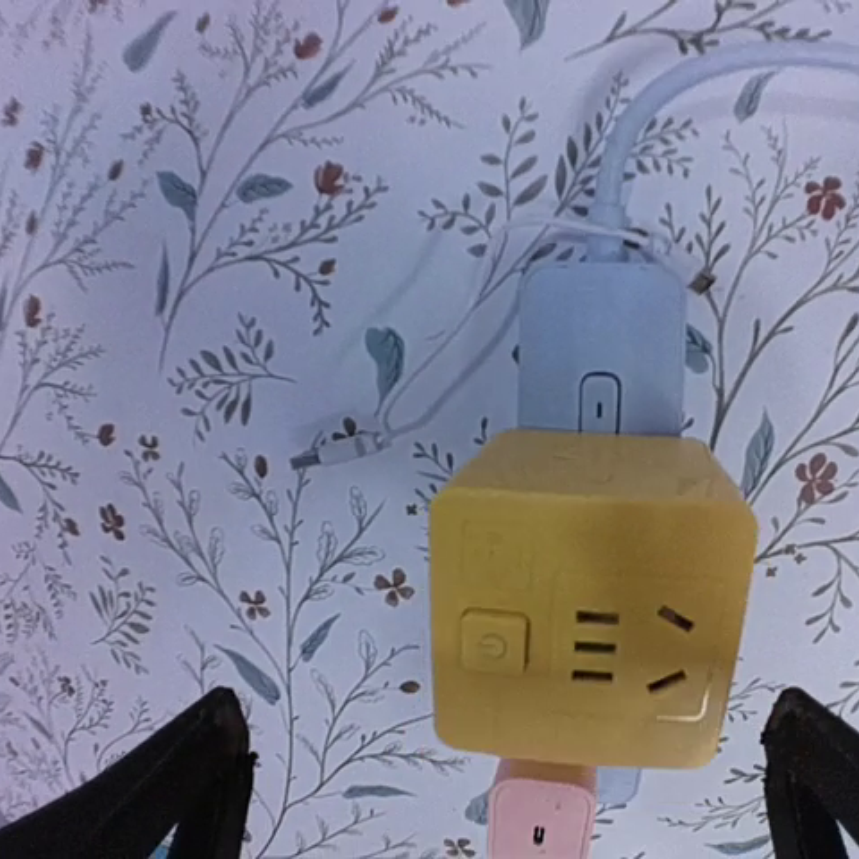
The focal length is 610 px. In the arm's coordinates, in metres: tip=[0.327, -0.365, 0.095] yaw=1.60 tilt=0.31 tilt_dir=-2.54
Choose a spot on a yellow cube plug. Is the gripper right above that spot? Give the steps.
Yellow cube plug: pixel (591, 598)
Spot straight below the gripper: (522, 679)
Error right in the picture ≈ 0.013 m
Error up in the picture ≈ 0.019 m
Picture right, in the arm's axes = (cos(yaw), sin(yaw)) = (cos(1.60), sin(1.60)) = (-0.029, 1.000)
Picture up, in the arm's axes = (-sin(yaw), cos(yaw)) = (-1.000, -0.029)
Move = error right × picture right + error up × picture up = 0.013 × (-0.029, 1.000) + 0.019 × (-1.000, -0.029) = (-0.019, 0.012) m
Goal = tip + move = (0.327, -0.365) + (-0.019, 0.012) = (0.308, -0.353) m
Distance to move = √((-0.019)² + 0.012²) = 0.022 m
Lined up (within 0.02 m)? 0.022 ≥ 0.02, so no
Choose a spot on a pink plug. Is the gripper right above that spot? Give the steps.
Pink plug: pixel (539, 815)
Spot straight below the gripper: (522, 679)
Error right in the picture ≈ 0.003 m
Error up in the picture ≈ -0.054 m
Picture right, in the arm's axes = (cos(yaw), sin(yaw)) = (cos(1.60), sin(1.60)) = (-0.029, 1.000)
Picture up, in the arm's axes = (-sin(yaw), cos(yaw)) = (-1.000, -0.029)
Move = error right × picture right + error up × picture up = 0.003 × (-0.029, 1.000) + (-0.054) × (-1.000, -0.029) = (0.054, 0.005) m
Goal = tip + move = (0.327, -0.365) + (0.054, 0.005) = (0.381, -0.360) m
Distance to move = √(0.054² + 0.005²) = 0.054 m
Lined up (within 0.02 m)? 0.054 ≥ 0.02, so no
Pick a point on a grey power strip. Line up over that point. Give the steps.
Grey power strip: pixel (602, 358)
Spot straight below the gripper: (522, 679)
Error right in the picture ≈ 0.012 m
Error up in the picture ≈ 0.057 m
Picture right, in the arm's axes = (cos(yaw), sin(yaw)) = (cos(1.60), sin(1.60)) = (-0.029, 1.000)
Picture up, in the arm's axes = (-sin(yaw), cos(yaw)) = (-1.000, -0.029)
Move = error right × picture right + error up × picture up = 0.012 × (-0.029, 1.000) + 0.057 × (-1.000, -0.029) = (-0.057, 0.010) m
Goal = tip + move = (0.327, -0.365) + (-0.057, 0.010) = (0.270, -0.355) m
Distance to move = √((-0.057)² + 0.010²) = 0.058 m
Lined up before the move (within 0.02 m)? 0.058 ≥ 0.02, so no
